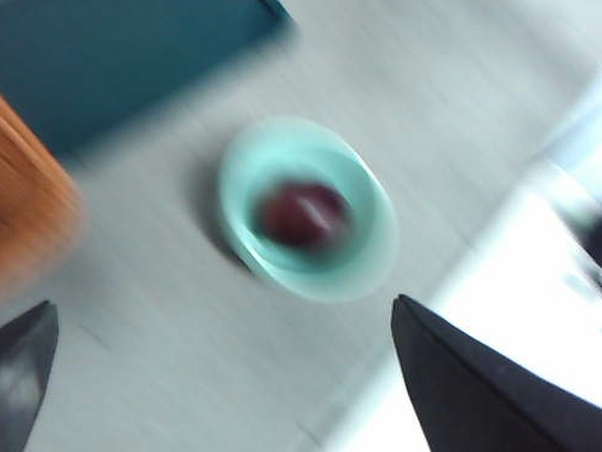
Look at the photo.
What lateral offset do the fingertips have to make up to be aligned with the plum at pixel (305, 216)?
right by 54 millimetres

What lateral offset do the fingertips have to make up to be aligned with the teal bowl at pixel (281, 149)?
right by 40 millimetres

What is the distance between the camera and the plum at pixel (305, 216)?
about 385 millimetres

How far past the fingertips, in the pointing direction, is the teal bowl at pixel (281, 149)?
about 296 millimetres

